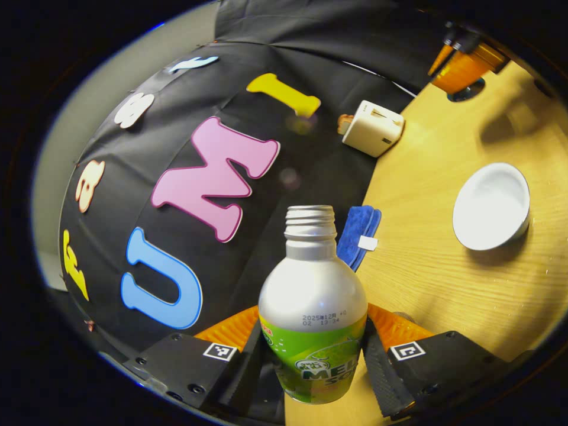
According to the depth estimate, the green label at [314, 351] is 6.5 centimetres from the camera.
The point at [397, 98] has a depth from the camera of 53.7 centimetres.
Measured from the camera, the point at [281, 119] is 57.4 centimetres away.
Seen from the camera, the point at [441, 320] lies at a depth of 10.4 centimetres.
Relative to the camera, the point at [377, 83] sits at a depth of 52.0 centimetres.
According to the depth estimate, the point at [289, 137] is 57.5 centimetres from the camera.
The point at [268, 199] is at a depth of 54.1 centimetres.
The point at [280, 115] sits 57.5 centimetres from the camera.
